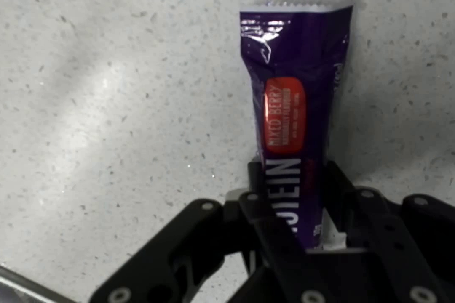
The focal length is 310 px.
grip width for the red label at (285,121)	0.7 inches
